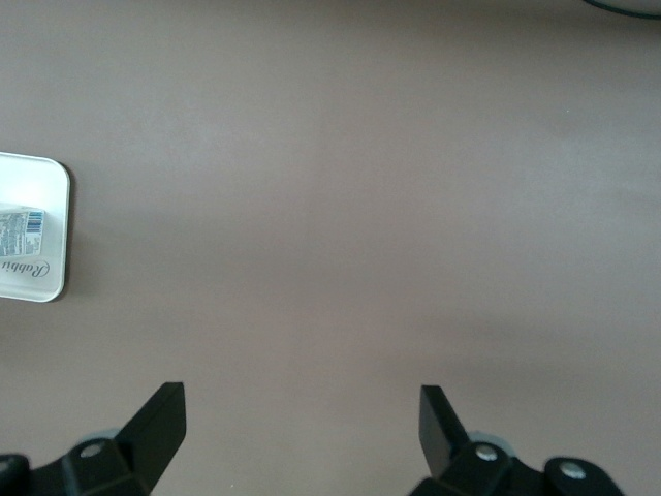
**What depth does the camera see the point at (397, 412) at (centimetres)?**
63.2 cm

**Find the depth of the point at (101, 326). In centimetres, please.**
62.8 cm

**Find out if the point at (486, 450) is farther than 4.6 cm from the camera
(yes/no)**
Yes

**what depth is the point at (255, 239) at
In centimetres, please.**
60.7 cm

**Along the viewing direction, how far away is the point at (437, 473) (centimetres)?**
12.0 cm

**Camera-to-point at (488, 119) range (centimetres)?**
57.9 cm

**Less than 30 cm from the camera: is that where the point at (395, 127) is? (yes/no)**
No

